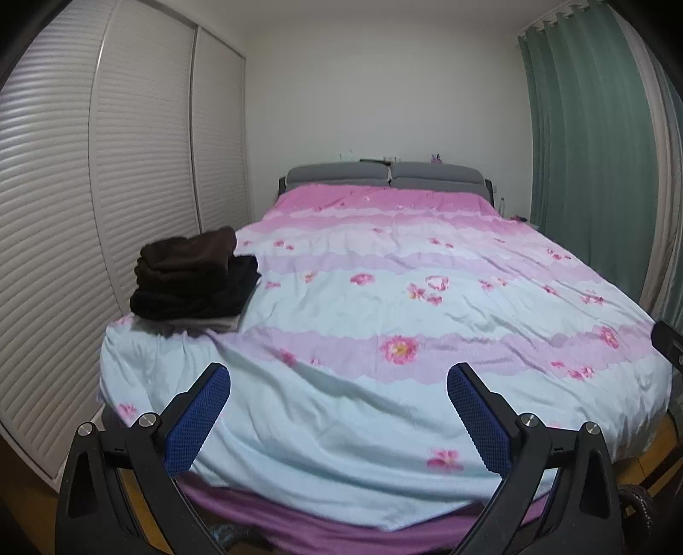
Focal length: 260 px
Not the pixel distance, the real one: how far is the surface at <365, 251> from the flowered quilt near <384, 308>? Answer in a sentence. Measured point to point, the surface at <365, 251> and the flowered quilt near <384, 308> are 32.1 cm apart.
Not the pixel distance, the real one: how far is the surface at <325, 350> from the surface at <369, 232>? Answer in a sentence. Measured point to point, the surface at <325, 350> and the surface at <369, 232> are 65.3 cm apart.
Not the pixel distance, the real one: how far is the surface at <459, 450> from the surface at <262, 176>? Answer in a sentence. Measured point to point, the surface at <459, 450> and the surface at <262, 176> are 270.6 cm apart.
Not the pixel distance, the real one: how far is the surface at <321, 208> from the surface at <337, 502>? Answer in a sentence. Measured point to point, the surface at <321, 208> and the surface at <337, 502> are 154.8 cm apart.
